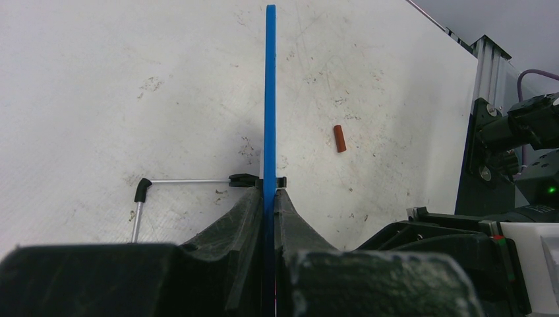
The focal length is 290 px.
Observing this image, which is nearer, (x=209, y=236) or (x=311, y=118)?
(x=209, y=236)

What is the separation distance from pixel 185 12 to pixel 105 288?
1.460ft

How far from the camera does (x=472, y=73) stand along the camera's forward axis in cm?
62.9

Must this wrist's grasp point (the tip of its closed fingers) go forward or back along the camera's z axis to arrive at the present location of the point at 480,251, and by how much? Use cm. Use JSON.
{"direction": "forward", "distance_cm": 3.6}

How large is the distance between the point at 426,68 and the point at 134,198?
57.1cm

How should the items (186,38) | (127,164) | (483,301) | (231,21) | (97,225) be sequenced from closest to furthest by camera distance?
(483,301), (97,225), (127,164), (186,38), (231,21)

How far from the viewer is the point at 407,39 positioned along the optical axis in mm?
574

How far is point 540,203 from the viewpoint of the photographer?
10.56 inches

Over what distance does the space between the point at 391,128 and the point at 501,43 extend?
470 mm

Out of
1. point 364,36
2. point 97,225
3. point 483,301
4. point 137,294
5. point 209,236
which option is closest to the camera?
point 137,294

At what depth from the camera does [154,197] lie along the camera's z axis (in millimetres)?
311

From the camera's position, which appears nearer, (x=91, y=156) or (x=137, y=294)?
(x=137, y=294)

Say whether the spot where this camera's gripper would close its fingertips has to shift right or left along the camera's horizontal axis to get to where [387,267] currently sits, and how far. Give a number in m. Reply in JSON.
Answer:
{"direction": "right", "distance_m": 0.018}

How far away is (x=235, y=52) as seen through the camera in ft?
1.34

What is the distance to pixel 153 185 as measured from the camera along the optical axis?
0.32m

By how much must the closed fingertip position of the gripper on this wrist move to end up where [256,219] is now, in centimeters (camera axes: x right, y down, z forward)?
(-0.3, 0.4, -4.6)

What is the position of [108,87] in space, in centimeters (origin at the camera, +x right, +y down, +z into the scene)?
(-19.7, -8.7, 32.8)

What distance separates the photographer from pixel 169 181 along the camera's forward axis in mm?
321

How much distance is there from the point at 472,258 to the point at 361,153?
0.859 ft

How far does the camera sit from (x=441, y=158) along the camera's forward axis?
50.4cm

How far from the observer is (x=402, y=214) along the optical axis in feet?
1.42

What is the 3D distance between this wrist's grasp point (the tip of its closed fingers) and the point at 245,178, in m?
0.21

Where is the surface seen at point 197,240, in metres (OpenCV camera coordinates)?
(-0.023, 0.022, 0.081)

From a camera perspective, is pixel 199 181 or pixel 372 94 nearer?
pixel 199 181

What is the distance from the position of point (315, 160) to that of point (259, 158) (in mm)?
83

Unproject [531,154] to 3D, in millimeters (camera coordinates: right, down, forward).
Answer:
(485, -14, 539)

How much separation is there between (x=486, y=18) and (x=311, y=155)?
0.60 metres
